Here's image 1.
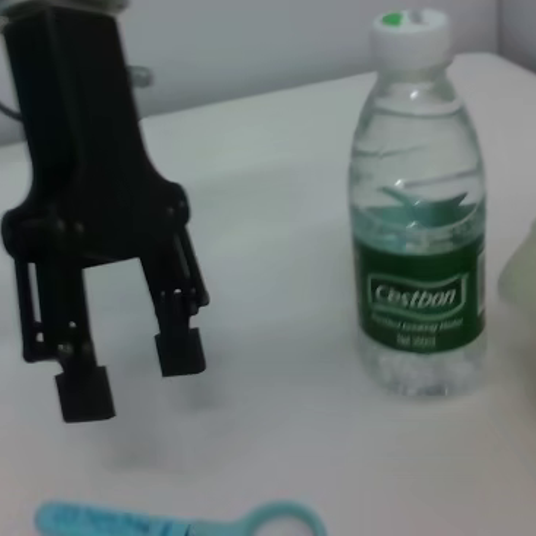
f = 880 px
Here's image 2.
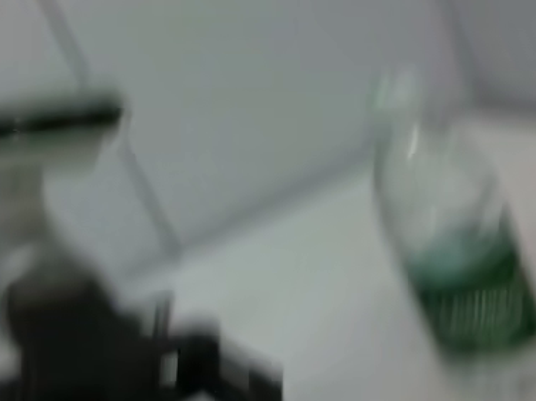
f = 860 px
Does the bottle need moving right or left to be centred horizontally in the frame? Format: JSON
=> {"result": "left"}
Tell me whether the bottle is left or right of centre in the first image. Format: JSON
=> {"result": "right"}
